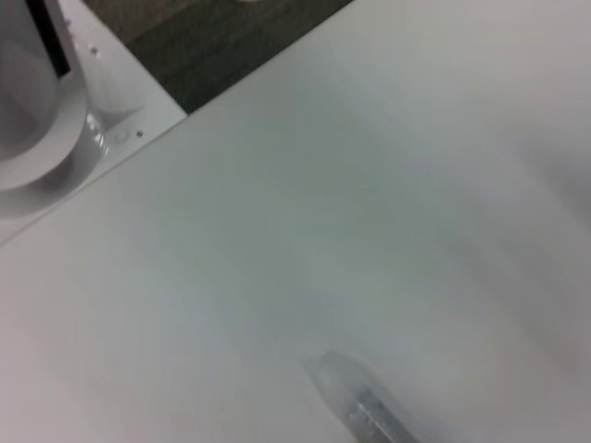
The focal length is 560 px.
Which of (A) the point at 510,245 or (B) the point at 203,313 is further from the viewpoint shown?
(A) the point at 510,245

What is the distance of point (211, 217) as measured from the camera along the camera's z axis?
213 mm

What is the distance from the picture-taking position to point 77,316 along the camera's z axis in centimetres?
19.5

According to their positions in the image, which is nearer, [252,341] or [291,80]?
[252,341]

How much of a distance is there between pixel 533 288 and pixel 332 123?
0.105 metres

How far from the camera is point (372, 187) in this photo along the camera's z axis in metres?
0.228

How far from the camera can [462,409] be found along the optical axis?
0.207 metres

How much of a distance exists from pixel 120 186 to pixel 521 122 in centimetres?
17.2

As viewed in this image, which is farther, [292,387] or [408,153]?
[408,153]

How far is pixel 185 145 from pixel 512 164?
138mm

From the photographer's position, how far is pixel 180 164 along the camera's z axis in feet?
0.711

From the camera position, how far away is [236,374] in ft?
0.650

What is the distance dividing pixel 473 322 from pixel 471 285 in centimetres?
1.5

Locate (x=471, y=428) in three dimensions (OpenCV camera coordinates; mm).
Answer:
(64, 76, 206)

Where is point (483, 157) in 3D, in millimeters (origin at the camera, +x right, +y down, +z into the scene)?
(80, -27, 240)

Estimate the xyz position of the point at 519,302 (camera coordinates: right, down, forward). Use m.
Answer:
(0.089, 0.032, 0.224)

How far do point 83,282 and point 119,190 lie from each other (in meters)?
0.036

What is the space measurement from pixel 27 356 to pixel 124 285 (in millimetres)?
38

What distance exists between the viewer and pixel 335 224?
0.723 ft

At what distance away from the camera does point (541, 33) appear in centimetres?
26.5

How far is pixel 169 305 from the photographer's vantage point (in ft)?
0.659
